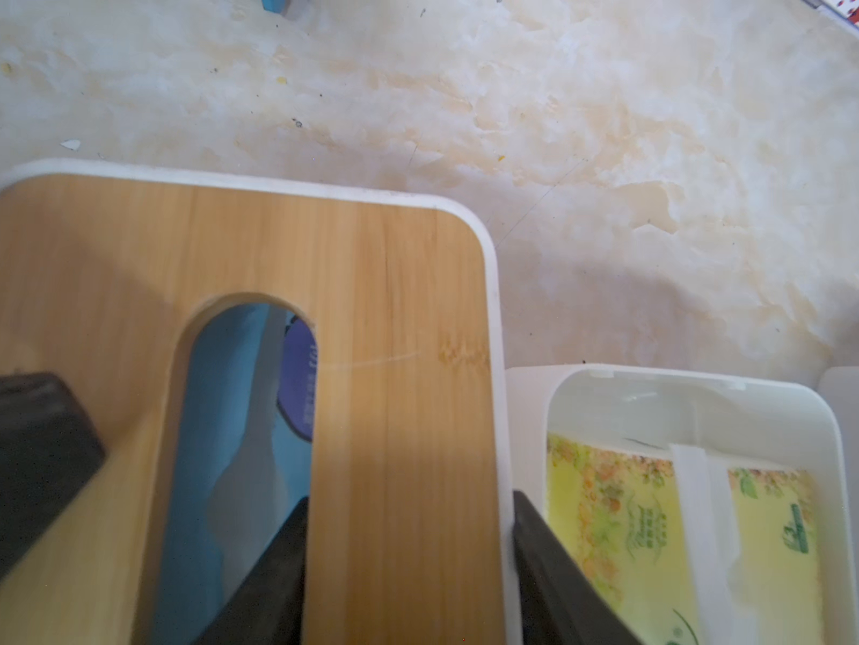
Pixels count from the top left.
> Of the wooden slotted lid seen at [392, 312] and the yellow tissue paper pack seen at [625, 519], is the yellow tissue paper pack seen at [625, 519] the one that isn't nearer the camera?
yes
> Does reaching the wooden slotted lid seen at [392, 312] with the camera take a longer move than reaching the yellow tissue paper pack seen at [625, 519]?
no
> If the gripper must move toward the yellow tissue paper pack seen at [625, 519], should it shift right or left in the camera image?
right
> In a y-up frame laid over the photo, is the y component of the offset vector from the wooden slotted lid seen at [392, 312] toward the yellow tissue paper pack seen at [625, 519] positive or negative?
negative
